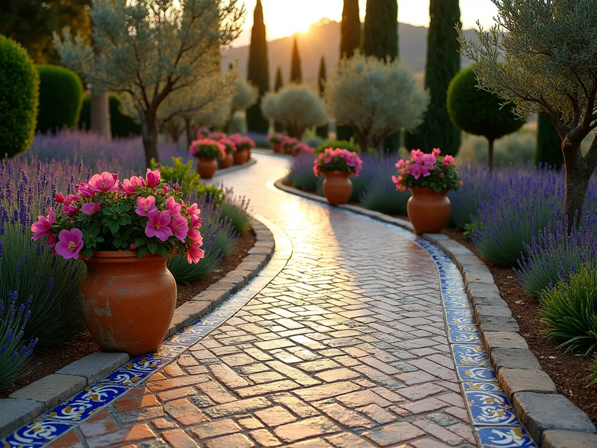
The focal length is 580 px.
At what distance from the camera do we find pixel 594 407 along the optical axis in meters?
3.20

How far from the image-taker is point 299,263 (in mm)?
7430

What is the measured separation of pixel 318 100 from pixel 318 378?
33.0 meters

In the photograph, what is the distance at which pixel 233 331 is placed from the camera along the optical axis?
476cm

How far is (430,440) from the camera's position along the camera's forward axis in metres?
3.00

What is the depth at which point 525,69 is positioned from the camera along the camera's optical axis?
5.93 metres

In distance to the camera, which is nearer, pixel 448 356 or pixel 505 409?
pixel 505 409

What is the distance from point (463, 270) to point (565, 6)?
2.92 metres

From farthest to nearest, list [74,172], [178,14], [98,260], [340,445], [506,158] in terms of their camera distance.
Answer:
1. [506,158]
2. [178,14]
3. [74,172]
4. [98,260]
5. [340,445]

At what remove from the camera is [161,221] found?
153 inches

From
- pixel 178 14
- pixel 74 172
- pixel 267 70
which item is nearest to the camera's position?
pixel 74 172

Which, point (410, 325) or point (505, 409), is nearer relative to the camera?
point (505, 409)

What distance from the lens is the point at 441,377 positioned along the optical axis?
150 inches

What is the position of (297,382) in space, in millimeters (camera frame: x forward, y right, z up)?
(3715, -6, -1025)

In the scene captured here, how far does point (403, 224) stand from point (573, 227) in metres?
5.01

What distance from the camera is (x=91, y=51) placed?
11.7 metres

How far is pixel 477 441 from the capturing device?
2994 mm

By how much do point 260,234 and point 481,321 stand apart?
485cm

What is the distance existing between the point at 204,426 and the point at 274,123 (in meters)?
40.3

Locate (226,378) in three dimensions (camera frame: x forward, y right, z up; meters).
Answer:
(3.77, -0.47, -1.01)

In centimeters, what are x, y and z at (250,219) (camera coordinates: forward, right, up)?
(1025, -86, 8)

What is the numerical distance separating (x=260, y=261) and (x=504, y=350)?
3.69 m

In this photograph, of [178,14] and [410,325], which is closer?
[410,325]
